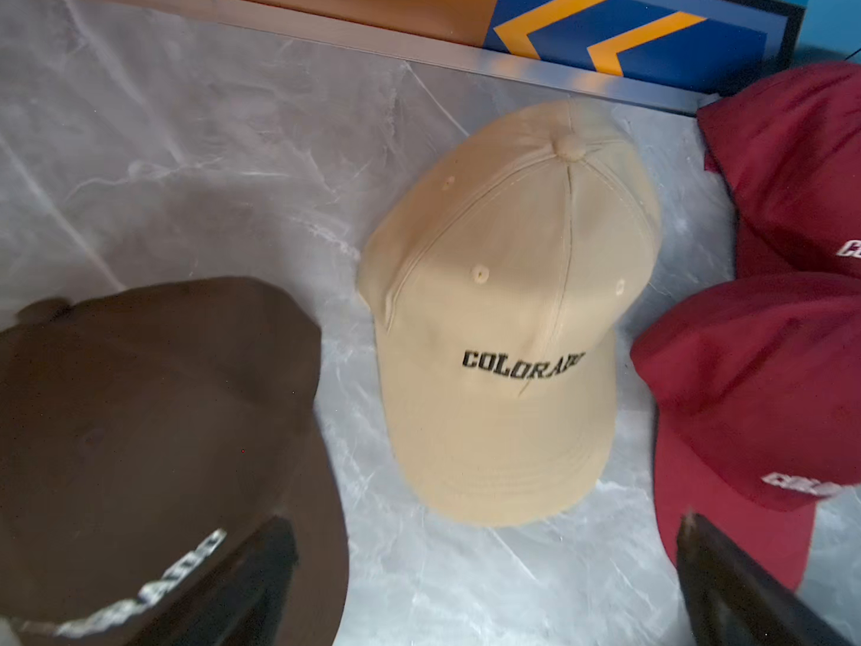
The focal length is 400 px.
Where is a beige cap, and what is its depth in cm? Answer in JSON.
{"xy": [506, 263], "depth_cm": 19.6}
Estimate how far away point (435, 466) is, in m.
0.264
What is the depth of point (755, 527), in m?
0.292
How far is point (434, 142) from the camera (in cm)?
29.6
